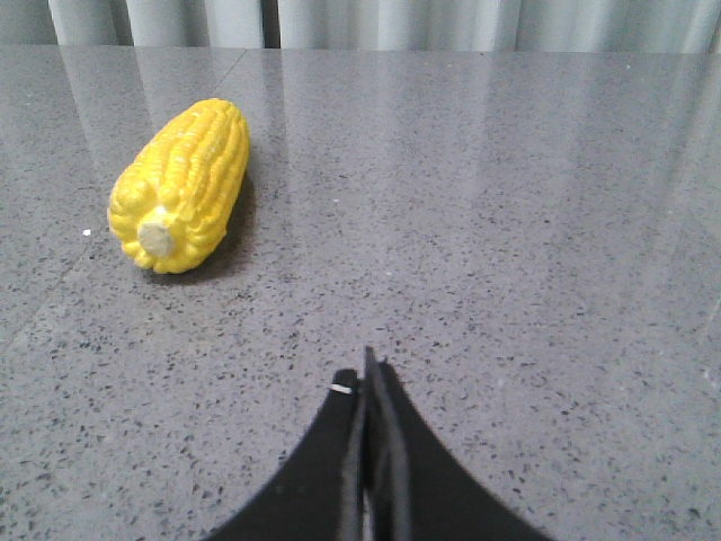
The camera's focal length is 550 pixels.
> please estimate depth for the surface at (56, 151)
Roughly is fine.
15 inches
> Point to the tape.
no tape in this image
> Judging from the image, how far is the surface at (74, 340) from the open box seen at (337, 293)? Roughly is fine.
open box not visible
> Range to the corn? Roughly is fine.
9 inches
